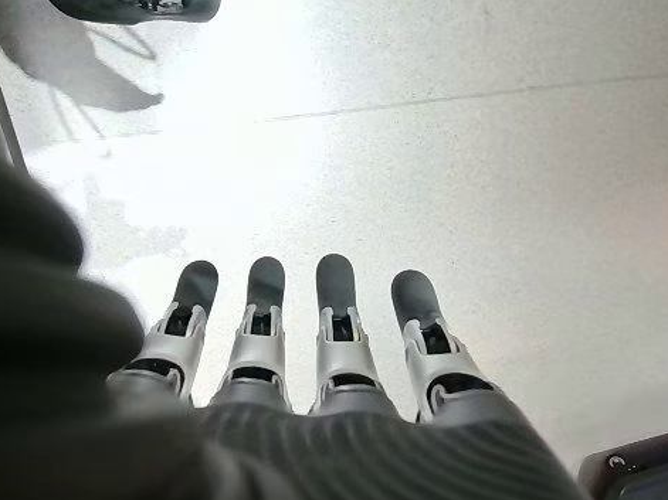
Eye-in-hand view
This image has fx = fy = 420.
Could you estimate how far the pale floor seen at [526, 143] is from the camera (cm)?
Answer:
roughly 66.1 centimetres
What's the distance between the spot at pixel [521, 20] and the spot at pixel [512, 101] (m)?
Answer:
roughly 0.097 metres
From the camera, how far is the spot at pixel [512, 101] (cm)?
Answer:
roughly 63.5 centimetres
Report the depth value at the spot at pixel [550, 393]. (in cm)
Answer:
roughly 84.5 centimetres
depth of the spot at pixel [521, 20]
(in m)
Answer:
roughly 0.604 metres
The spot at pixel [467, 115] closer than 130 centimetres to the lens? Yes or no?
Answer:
yes
